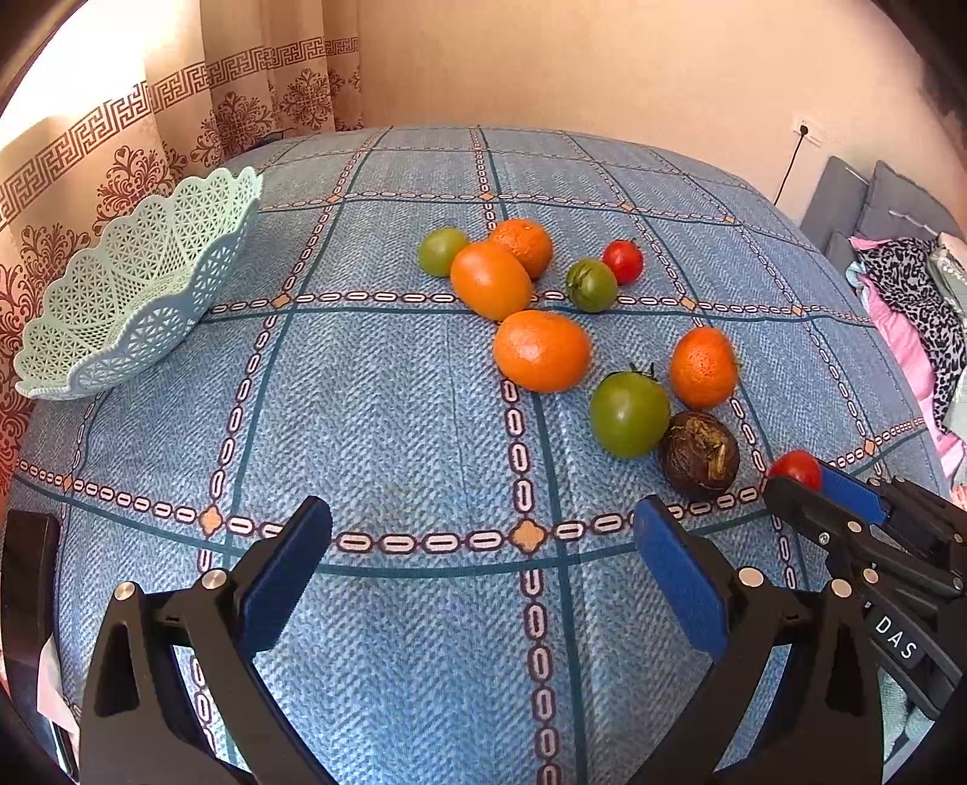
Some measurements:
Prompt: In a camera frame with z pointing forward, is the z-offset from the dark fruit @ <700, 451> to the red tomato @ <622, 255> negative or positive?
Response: Positive

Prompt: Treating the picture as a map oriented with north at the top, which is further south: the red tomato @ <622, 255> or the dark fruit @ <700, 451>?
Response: The dark fruit

